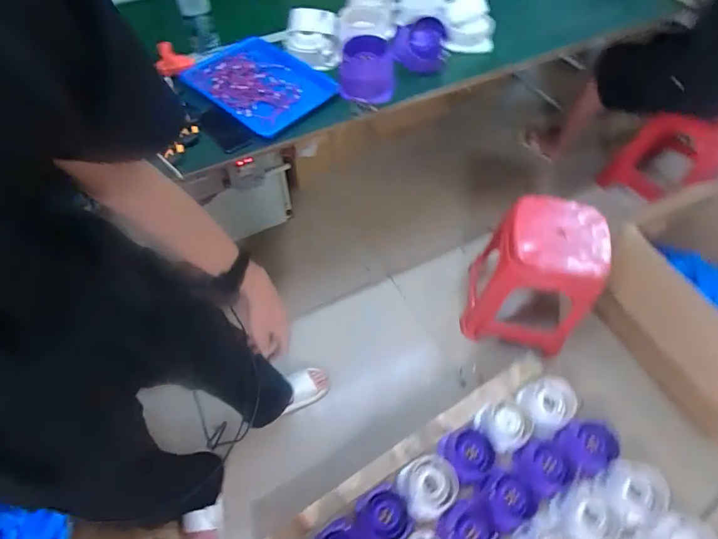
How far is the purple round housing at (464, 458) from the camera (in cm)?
110.9
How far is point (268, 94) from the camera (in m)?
1.00
